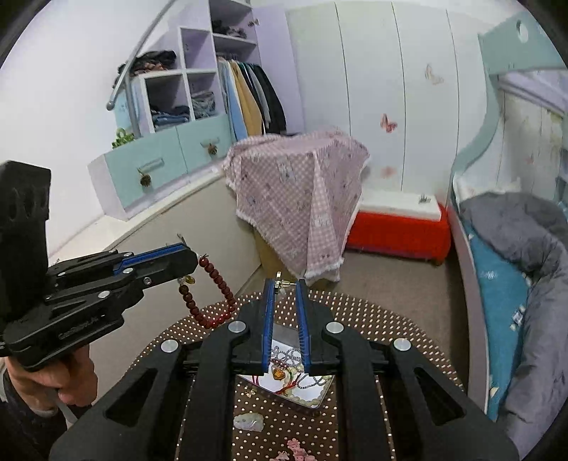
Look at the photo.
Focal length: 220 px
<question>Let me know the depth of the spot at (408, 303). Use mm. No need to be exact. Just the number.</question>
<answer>1079</answer>
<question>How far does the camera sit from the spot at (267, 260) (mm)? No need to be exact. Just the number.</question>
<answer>1366</answer>
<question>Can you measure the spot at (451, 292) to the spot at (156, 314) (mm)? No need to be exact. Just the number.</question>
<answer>1618</answer>
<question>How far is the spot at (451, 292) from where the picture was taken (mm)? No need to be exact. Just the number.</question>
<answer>1039</answer>
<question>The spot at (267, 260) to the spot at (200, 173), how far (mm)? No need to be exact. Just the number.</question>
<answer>667</answer>
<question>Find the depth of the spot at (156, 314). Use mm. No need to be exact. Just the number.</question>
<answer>773</answer>
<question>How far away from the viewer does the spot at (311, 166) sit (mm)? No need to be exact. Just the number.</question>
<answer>892</answer>
